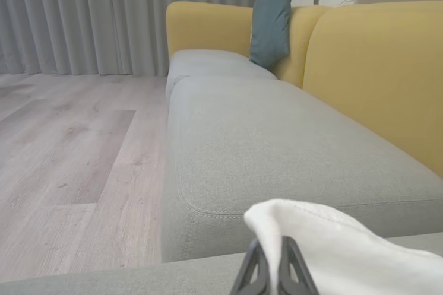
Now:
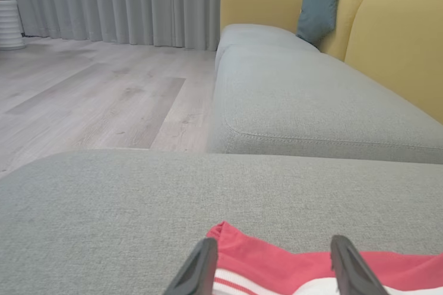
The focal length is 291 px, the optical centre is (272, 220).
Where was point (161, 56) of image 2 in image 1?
[108, 86]
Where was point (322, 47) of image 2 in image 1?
[278, 72]
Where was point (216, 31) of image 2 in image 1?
[165, 54]
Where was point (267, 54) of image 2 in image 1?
[222, 89]
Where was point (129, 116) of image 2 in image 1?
[73, 162]
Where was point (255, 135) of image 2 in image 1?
[220, 214]
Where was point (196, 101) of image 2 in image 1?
[149, 136]
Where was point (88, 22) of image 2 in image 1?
[23, 54]
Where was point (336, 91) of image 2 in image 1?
[306, 137]
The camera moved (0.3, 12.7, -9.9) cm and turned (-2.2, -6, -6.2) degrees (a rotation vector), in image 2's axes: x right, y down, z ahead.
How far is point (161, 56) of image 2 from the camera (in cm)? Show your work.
Match in image 1: (108, 86)
Lens distortion: small
Without the rotation = (108, 86) rotated by (2.2, 6, 6.2) degrees = (159, 64)
Shift in y = 64 − 56 = 8 px, too small to triangulate
Estimated depth ≈ 269.7 cm
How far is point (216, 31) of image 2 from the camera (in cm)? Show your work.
Match in image 1: (165, 54)
Lens distortion: small
Without the rotation = (165, 54) rotated by (2.2, 6, 6.2) degrees = (215, 35)
Shift in y = 35 − 31 = 4 px, too small to triangulate
Estimated depth ≈ 314.0 cm
